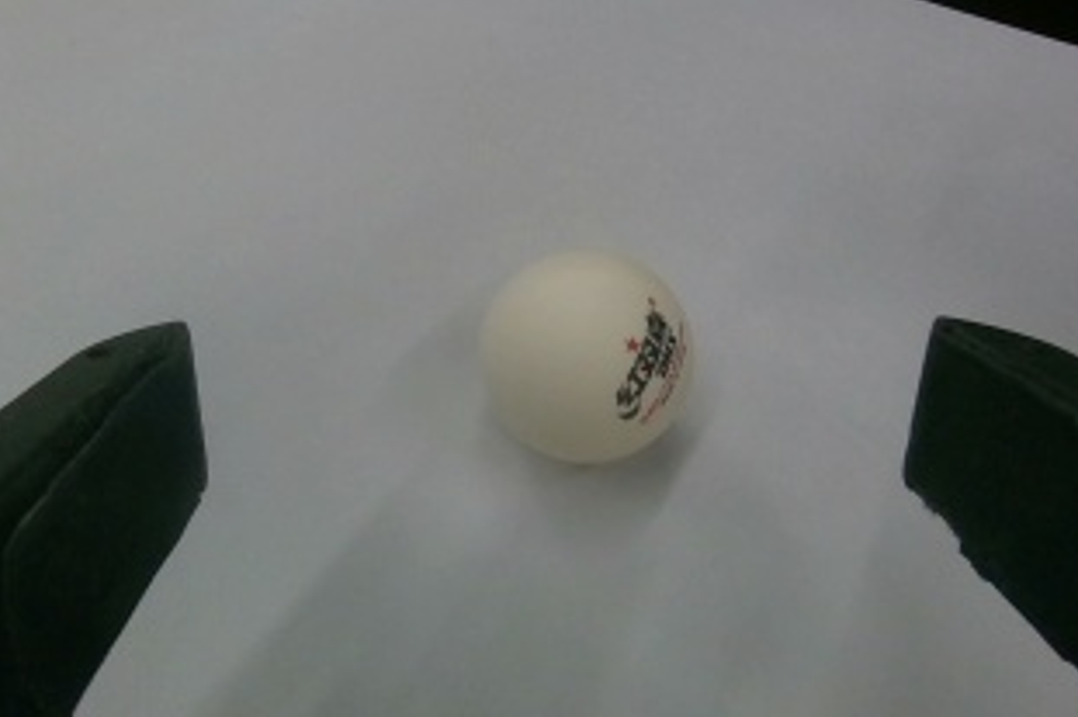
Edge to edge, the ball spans 3.6 centimetres.
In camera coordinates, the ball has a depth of 12.5 centimetres.
